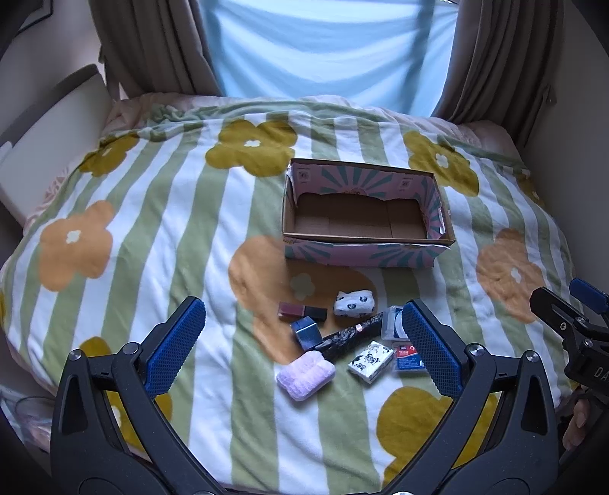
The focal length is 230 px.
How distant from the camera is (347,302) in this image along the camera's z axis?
40.2 centimetres

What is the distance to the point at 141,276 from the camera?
1.339 feet

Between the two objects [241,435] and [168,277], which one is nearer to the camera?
[241,435]

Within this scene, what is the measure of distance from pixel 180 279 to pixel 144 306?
0.096 m

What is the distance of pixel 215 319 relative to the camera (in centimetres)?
38.8

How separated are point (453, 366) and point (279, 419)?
0.339m

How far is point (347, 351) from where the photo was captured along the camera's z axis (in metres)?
0.370

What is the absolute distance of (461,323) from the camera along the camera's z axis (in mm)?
395

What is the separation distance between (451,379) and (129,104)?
1.112 metres

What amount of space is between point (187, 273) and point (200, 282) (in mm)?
37

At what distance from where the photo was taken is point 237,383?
0.327 metres

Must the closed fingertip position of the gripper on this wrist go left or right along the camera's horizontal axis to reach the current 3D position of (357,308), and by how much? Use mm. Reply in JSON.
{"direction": "right", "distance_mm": 98}

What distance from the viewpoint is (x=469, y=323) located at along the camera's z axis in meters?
0.393

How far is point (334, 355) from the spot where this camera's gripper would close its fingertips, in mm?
282

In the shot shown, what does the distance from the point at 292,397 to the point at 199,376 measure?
15.9cm

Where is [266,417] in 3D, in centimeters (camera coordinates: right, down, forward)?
(-5.7, 27.5, 29.8)

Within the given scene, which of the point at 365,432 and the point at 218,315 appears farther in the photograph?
the point at 218,315

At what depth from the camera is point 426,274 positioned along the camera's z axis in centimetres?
45.5

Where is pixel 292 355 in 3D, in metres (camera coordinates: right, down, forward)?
(-0.018, 0.187, 0.367)

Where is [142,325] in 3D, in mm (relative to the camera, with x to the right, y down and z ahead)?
(-300, 153, 349)

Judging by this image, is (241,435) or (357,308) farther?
(357,308)

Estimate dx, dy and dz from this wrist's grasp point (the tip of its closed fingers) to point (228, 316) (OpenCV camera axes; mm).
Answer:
(-133, 96, 264)

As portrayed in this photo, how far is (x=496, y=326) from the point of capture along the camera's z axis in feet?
1.224

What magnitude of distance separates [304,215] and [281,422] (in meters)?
0.399
